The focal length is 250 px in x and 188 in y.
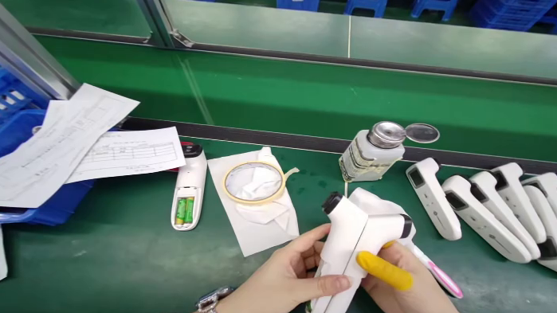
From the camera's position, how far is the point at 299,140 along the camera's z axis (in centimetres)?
40.1

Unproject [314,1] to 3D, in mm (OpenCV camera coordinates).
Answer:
(344, -1888, 2366)

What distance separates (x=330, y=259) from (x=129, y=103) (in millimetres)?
373

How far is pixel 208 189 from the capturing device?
14.34 inches

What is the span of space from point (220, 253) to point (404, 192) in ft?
0.90

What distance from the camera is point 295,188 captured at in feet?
1.20

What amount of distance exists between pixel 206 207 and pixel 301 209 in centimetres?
13.1

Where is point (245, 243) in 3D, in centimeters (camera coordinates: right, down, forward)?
(-3.9, 14.4, 30.6)

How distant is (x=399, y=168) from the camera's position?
14.98 inches

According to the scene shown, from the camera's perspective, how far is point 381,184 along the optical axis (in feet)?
1.21

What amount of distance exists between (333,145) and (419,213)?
0.583ft

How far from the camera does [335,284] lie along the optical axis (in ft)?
0.66

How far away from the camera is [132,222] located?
33.9 centimetres

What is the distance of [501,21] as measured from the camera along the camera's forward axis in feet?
7.23

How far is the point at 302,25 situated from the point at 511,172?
0.72 meters

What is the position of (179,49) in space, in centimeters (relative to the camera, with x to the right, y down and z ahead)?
(-24.1, -34.8, 64.6)

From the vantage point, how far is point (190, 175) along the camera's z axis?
35.0 centimetres

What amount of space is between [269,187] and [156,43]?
564mm
